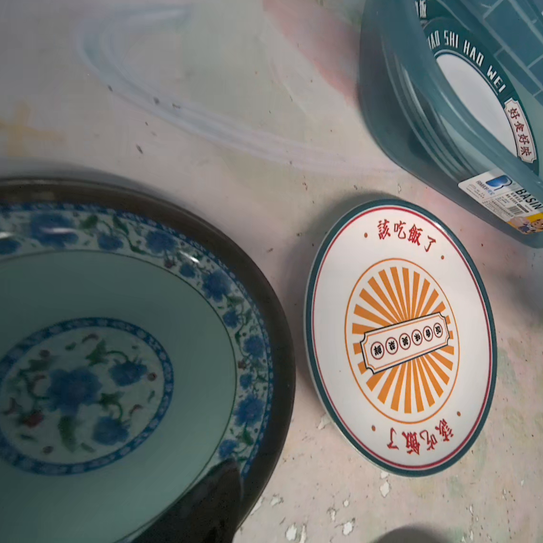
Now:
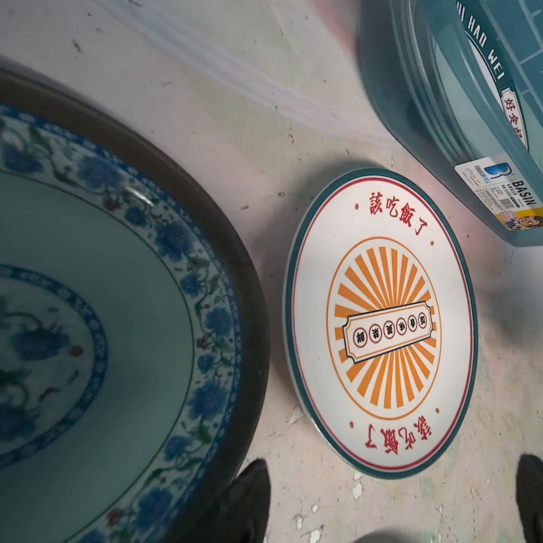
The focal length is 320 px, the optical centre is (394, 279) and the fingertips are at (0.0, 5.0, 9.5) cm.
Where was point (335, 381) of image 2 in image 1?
[356, 390]
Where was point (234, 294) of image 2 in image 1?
[264, 323]
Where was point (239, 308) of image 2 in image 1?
[269, 333]
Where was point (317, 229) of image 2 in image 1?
[330, 260]
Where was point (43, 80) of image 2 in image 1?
[120, 183]
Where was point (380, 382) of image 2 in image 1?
[399, 389]
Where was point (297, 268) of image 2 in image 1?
[315, 295]
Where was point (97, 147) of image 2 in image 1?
[157, 223]
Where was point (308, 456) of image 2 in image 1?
[337, 457]
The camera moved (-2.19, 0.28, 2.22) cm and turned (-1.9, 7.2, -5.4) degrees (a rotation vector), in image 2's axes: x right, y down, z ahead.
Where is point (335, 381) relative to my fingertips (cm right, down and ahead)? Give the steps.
In image 1: (356, 390)
Lens distortion: small
Corrected for the turn = (356, 390) rotated by (1.9, -7.2, 5.4) degrees = (305, 375)
Shift in x = 305 - 335 = -30 px
Pixels from centre = 305 - 394 = -89 px
Depth = (focal length * move right - pixels from centre * move ahead) / shift = (320 * (-2.19) - (-89) * 2.22) / (-30) = (-700.8 - (-197.58)) / (-30) = -503.22 / (-30) = 16.8 cm
Right of the camera ~ -3.1 cm
Down from the camera ~ 5.0 cm
Offset = (right, down, depth) - fingertips = (-3.1, 5.0, 16.8) - (0.0, 5.0, 9.5) = (-3.1, 0.0, 7.3) cm
Would closing now pinch that exact spot? no
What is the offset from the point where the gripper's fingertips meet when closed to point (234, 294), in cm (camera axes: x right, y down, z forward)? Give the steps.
In image 1: (264, 323)
Lens distortion: small
Corrected for the turn = (264, 323) rotated by (1.9, -7.2, 5.4) degrees = (212, 300)
Shift in x = 212 - 234 = -22 px
Pixels from centre = 212 - 394 = -182 px
Depth = (focal length * move right - pixels from centre * move ahead) / shift = (320 * (-2.19) - (-182) * 2.22) / (-22) = (-700.8 - (-404.04)) / (-22) = -296.76 / (-22) = 13.5 cm
Right of the camera = (x - centre x) * depth / focal length = (234 - 394) * 13.5 / 320 = -6.8 cm
Down from the camera = (y - centre y) * depth / focal length = (294 - 279) * 13.5 / 320 = 0.6 cm
Offset = (right, down, depth) - fingertips = (-6.8, 0.6, 13.5) - (0.0, 5.0, 9.5) = (-6.8, -4.4, 4.0) cm
Would closing now pinch that exact spot? no
